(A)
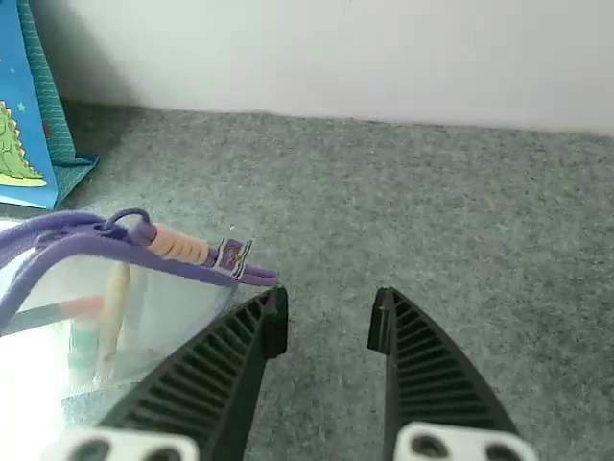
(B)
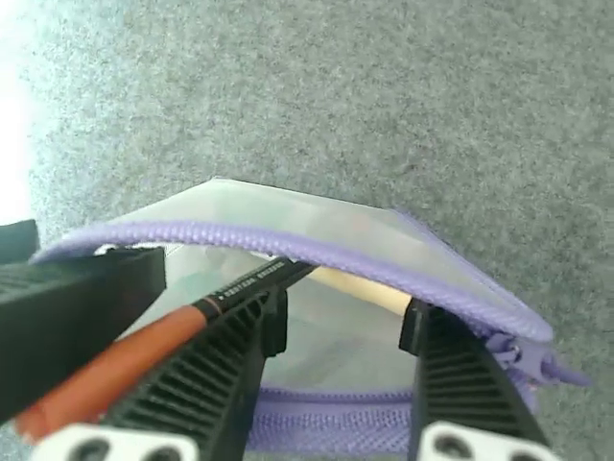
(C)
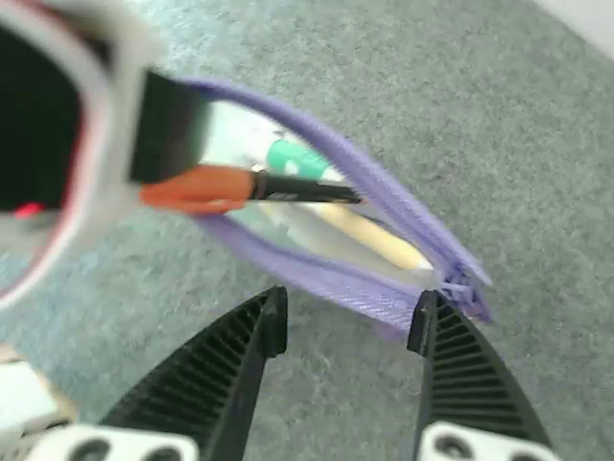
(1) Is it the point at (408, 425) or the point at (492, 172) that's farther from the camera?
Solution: the point at (492, 172)
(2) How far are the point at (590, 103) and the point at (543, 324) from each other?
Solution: 7.7 inches
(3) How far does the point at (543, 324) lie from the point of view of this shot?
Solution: 12.7 inches
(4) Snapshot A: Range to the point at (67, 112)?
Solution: 22.6 inches
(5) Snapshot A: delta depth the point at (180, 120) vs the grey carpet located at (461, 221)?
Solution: 5.8 inches
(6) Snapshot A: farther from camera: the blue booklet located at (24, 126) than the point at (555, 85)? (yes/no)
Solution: yes
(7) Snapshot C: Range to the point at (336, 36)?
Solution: 14.5 inches
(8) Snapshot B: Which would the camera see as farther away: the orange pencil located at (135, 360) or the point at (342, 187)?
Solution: the point at (342, 187)
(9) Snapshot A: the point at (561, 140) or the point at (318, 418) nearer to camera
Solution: the point at (318, 418)
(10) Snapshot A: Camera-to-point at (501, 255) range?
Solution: 13.6 inches
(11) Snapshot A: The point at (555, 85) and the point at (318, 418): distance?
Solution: 12.8 inches
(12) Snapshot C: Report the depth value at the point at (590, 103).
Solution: 14.6 inches
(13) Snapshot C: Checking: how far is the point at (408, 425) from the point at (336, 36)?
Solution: 12.2 inches
